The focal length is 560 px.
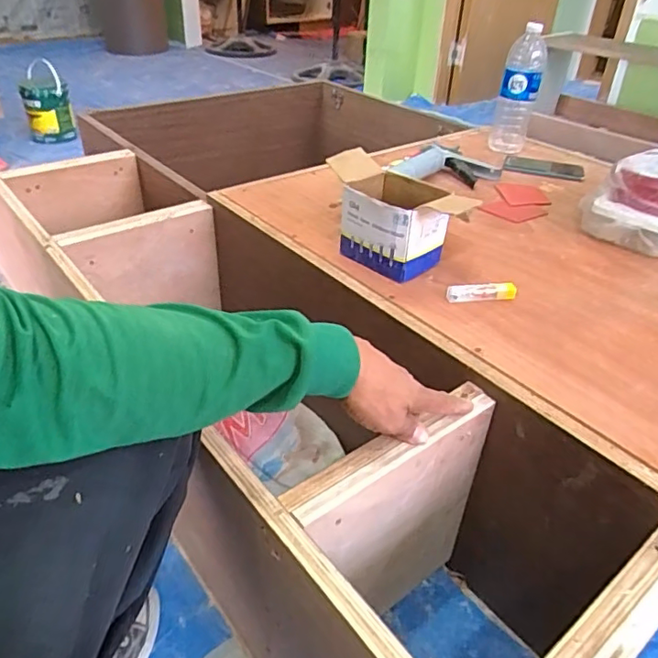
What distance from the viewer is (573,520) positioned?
1.918 ft

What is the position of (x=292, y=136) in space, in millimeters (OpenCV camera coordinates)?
(-112, -595, 1724)

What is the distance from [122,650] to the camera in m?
0.639

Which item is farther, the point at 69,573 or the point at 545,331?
the point at 545,331

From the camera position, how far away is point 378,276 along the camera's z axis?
2.501 ft

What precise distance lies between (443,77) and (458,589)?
2.389 meters

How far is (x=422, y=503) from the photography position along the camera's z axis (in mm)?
609

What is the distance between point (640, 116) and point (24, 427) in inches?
83.35

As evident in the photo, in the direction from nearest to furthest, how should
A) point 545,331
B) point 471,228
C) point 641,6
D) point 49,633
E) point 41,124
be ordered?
point 49,633, point 545,331, point 471,228, point 641,6, point 41,124

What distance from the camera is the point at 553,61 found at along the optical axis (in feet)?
5.943

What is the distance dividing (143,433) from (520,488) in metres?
0.425

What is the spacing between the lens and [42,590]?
372mm

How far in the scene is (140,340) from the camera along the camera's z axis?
38.5 centimetres

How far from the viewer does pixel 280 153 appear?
1733 millimetres

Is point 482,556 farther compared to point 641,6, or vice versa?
point 641,6

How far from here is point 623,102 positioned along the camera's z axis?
6.305ft

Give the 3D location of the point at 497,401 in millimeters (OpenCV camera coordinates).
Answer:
(180, 78, 598)

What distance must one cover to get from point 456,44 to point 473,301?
211.0cm

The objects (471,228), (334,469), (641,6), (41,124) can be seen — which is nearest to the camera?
(334,469)

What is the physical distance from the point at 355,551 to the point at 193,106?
135.6cm

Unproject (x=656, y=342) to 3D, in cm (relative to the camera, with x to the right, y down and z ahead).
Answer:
(38.6, 1.6, 65.7)

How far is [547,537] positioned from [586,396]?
0.174 metres

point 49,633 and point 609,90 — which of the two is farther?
point 609,90
